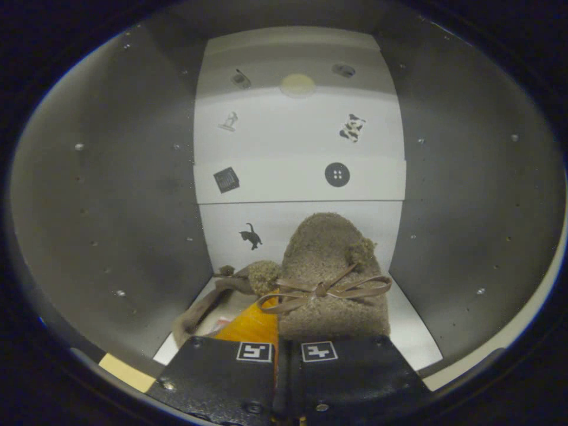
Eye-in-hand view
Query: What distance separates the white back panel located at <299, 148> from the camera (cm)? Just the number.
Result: 27
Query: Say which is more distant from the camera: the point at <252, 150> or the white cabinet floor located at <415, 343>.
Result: point at <252, 150>
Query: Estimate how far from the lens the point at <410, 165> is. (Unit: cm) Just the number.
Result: 25
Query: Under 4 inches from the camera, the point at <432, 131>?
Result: No.
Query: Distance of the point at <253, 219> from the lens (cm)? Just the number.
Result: 30
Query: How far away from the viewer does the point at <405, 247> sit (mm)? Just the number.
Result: 266
